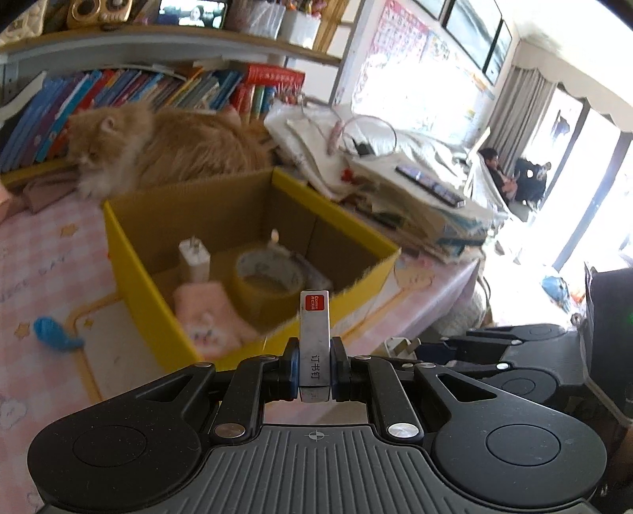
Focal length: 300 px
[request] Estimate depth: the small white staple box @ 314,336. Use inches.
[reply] Around 5.2 in.
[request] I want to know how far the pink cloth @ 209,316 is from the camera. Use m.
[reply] Around 0.295 m.
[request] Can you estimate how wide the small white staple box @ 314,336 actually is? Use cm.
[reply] Around 1.4 cm.
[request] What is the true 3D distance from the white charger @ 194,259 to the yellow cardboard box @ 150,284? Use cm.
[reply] Around 13.3 cm.
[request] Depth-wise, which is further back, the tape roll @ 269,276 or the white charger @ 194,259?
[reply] The tape roll.
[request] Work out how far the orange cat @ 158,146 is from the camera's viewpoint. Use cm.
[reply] Around 41.4 cm.
